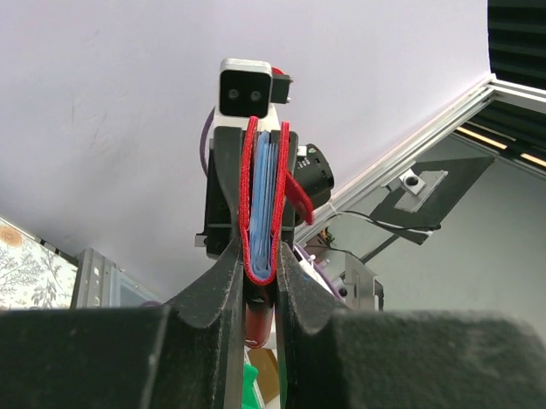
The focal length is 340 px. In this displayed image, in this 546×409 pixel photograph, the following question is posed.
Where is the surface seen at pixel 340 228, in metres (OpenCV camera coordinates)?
(0.626, 0.222, 3.190)

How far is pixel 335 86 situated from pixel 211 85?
0.807 ft

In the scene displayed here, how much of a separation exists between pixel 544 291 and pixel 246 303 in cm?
285.7

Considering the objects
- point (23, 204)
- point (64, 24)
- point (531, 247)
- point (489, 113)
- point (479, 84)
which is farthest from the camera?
point (489, 113)

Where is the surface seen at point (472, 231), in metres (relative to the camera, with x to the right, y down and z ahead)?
(1.552, 0.207, 2.676)

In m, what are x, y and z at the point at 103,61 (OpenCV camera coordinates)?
(-0.250, -0.212, 0.497)

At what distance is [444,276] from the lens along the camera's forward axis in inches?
101.44

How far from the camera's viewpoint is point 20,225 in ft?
1.936

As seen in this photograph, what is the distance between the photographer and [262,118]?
0.971 ft

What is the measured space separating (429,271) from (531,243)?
2.346 ft

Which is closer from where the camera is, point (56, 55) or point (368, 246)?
point (56, 55)

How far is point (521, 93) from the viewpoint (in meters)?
0.726

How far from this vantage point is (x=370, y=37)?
63.6 centimetres

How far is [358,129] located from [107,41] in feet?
1.661

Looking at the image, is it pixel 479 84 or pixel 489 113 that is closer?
pixel 479 84

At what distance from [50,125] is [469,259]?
2786 millimetres

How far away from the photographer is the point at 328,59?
0.630 meters

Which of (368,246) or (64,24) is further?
(368,246)

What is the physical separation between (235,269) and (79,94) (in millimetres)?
528

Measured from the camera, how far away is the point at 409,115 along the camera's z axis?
2.563ft

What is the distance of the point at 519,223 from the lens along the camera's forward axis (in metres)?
2.567

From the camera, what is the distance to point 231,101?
283 millimetres

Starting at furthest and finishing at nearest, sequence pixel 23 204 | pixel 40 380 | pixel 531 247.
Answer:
pixel 531 247 → pixel 23 204 → pixel 40 380
